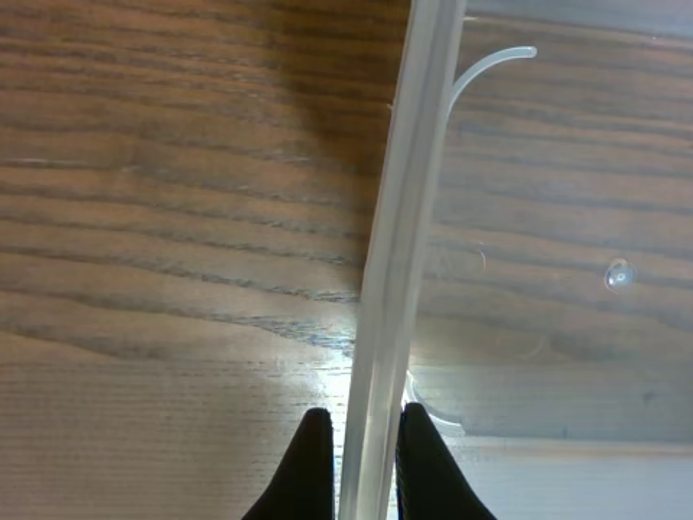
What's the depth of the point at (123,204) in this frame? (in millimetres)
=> Its depth is about 162 mm.
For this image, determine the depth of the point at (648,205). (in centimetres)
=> I'd say 15.8 cm.
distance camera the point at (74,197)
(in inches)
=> The point at (74,197) sits about 6.3 in away.
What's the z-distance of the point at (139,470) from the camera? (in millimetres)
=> Somewhere near 198 mm.
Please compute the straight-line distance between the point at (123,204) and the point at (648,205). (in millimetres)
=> I'd say 182 mm.
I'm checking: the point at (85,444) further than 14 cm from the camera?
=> yes
